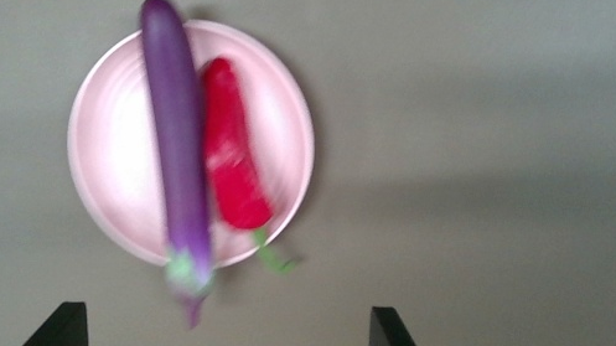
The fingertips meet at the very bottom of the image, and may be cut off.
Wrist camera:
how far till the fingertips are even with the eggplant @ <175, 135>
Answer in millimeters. About 187 millimeters.
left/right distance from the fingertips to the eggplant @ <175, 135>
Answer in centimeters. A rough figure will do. Estimate: 5 centimeters left.
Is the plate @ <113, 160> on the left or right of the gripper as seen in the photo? I'm going with left.
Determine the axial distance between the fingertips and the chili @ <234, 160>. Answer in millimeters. Roughly 193 millimeters.
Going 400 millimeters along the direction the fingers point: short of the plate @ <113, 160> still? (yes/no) No.
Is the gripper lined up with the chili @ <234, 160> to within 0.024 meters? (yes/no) No.
